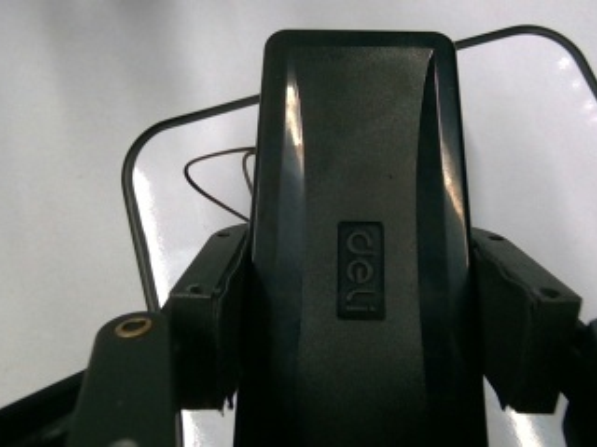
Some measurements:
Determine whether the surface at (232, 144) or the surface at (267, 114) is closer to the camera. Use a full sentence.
The nearer to the camera, of the surface at (232, 144) and the surface at (267, 114), is the surface at (267, 114).
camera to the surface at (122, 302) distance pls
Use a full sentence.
Along the camera's viewing axis, the surface at (122, 302) is 4.9 inches out.
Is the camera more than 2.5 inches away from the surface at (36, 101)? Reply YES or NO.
YES
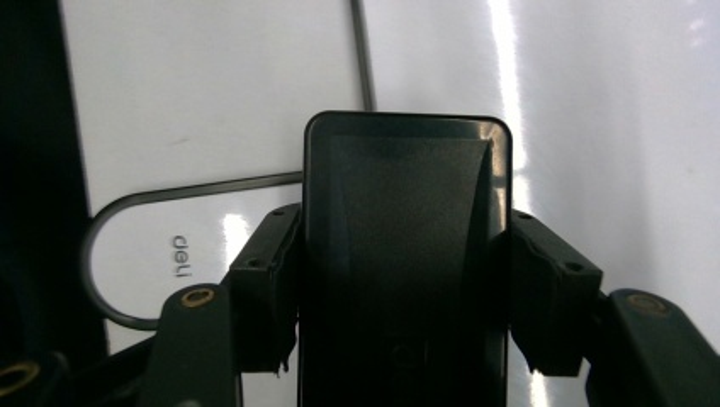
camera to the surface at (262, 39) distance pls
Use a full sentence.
Along the camera's viewing axis, the surface at (262, 39) is 4.5 inches out.
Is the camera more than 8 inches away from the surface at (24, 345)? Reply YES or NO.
NO
